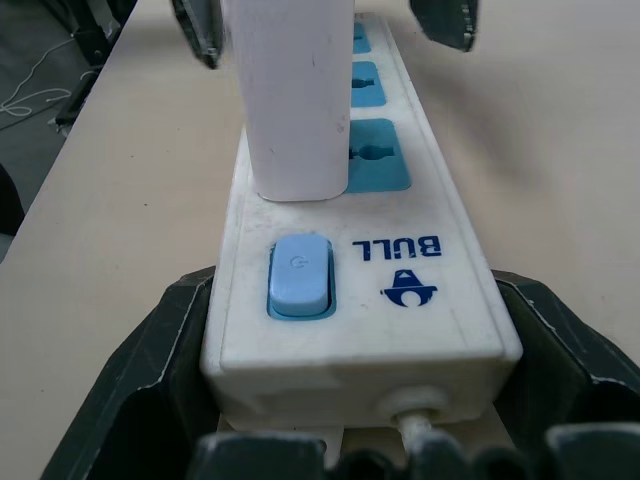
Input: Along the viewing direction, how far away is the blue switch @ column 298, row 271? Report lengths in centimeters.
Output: 7.3
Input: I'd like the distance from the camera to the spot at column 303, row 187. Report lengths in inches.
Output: 3.5
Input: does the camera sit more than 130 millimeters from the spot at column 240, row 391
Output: no
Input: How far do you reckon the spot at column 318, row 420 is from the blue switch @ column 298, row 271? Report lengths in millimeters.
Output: 30
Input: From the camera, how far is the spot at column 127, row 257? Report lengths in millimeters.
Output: 121
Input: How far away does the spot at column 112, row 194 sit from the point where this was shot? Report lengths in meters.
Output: 0.142
